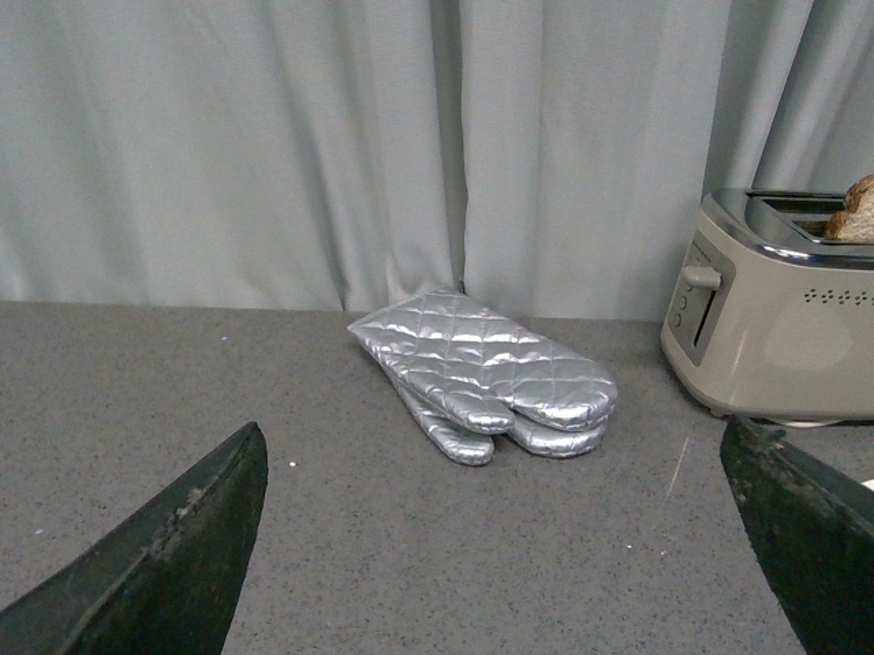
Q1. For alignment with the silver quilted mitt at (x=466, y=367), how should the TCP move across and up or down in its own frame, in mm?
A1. 20 millimeters to the right, 236 millimeters down

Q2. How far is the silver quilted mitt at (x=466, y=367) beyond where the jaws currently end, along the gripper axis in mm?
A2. 381 millimeters

